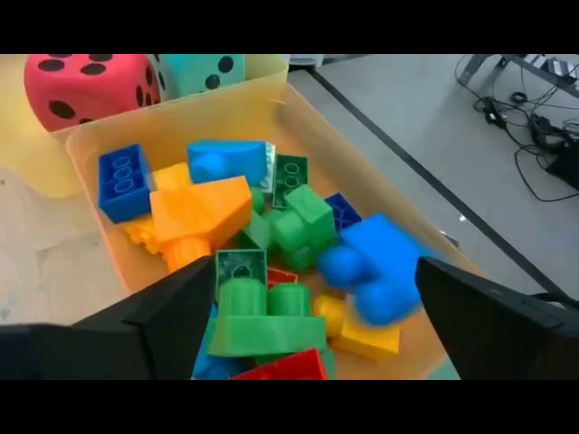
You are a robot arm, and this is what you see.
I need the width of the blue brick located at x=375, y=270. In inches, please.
2.6 inches
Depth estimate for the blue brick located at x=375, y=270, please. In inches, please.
7.3 inches
